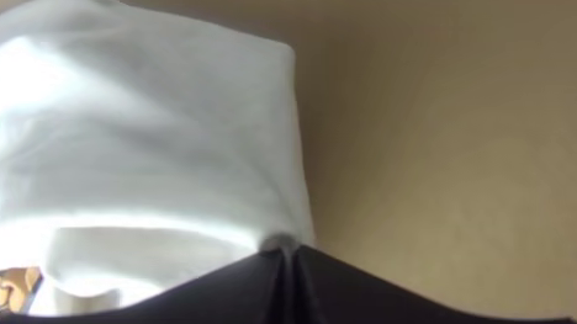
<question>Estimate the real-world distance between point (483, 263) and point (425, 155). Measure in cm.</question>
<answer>About 8.2 cm, straight-line.</answer>
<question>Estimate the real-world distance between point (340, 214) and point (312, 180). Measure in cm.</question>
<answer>About 2.7 cm, straight-line.</answer>
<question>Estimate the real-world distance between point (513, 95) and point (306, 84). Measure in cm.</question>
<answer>About 15.0 cm, straight-line.</answer>
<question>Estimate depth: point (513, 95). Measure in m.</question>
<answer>About 0.273 m from the camera.</answer>
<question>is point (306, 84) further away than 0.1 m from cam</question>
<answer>Yes.</answer>
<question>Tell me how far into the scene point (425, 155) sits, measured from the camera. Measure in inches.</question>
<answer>That's 10.4 in.</answer>
